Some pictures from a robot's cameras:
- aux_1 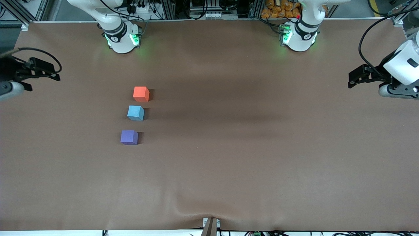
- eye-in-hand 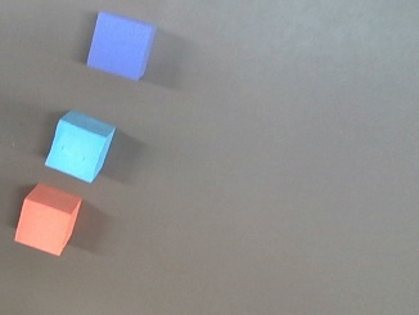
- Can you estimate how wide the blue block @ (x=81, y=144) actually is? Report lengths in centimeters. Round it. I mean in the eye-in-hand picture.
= 7
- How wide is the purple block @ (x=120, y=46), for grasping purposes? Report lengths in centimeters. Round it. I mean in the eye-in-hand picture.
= 7
